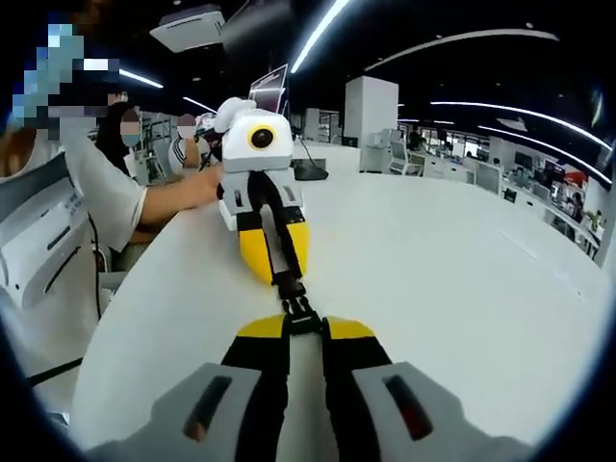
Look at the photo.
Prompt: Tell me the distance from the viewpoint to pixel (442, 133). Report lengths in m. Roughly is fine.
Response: about 4.05 metres

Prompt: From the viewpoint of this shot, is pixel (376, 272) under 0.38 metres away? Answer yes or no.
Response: yes

